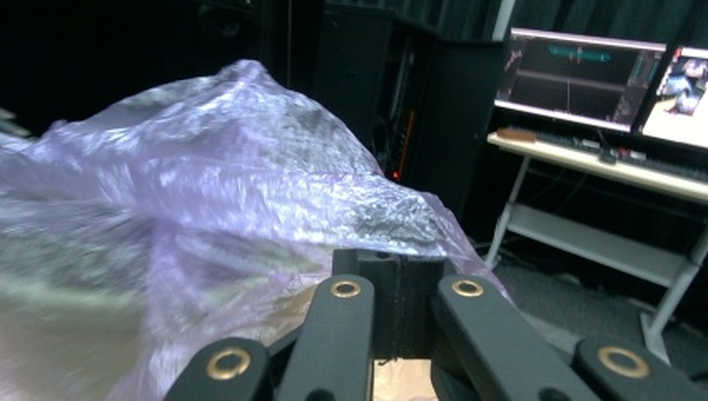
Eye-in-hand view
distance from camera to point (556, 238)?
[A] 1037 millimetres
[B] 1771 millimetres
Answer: [B] 1771 millimetres
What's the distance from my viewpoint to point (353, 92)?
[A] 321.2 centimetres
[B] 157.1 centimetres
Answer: [B] 157.1 centimetres
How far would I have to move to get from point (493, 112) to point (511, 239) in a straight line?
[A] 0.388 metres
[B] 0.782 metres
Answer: [B] 0.782 metres
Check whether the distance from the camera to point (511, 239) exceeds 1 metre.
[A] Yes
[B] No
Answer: [A] Yes
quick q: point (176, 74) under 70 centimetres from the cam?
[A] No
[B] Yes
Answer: [A] No
